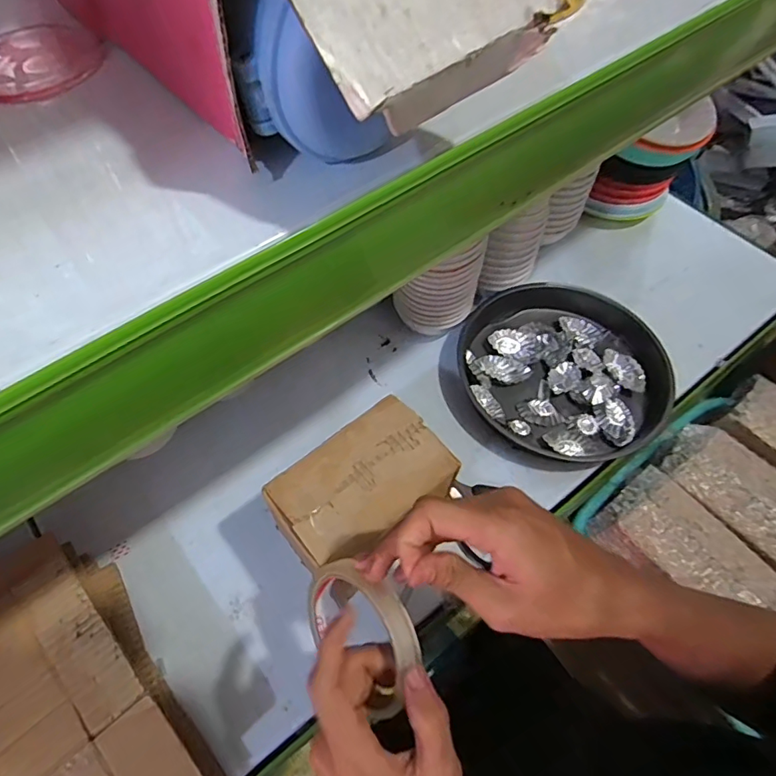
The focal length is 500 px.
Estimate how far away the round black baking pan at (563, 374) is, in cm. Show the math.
Opposite edges: (453, 369), (673, 369)
Actual size ≈ 23.6 cm
Size in the image = 673 − 453 = 220 px
Distance = focal length × actual size ÷ size in the image = 500 × 23.6 ÷ 220 = 53.6 cm
